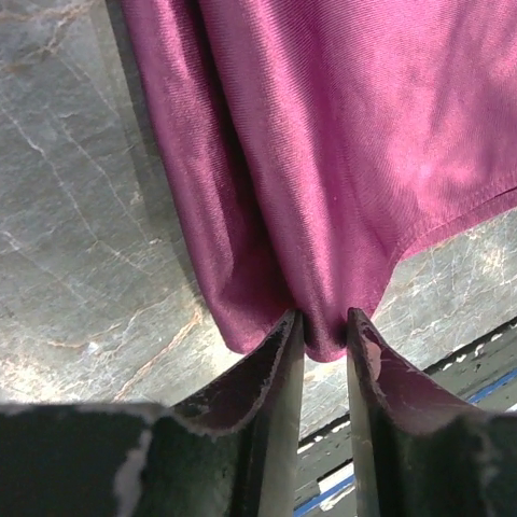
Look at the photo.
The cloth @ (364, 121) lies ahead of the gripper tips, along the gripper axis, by 2.0 inches.
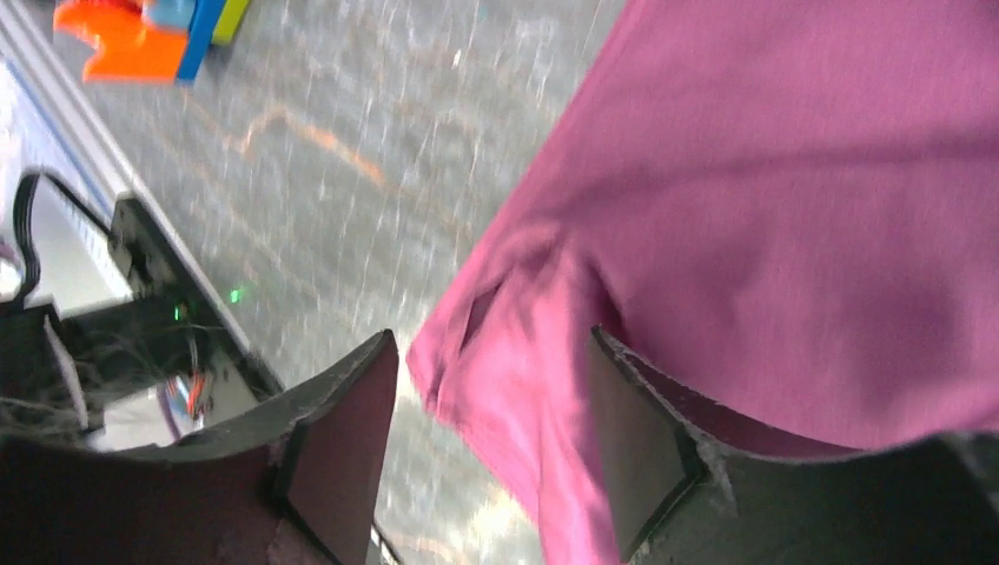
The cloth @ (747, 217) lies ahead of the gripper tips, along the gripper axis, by 1.1 inches.
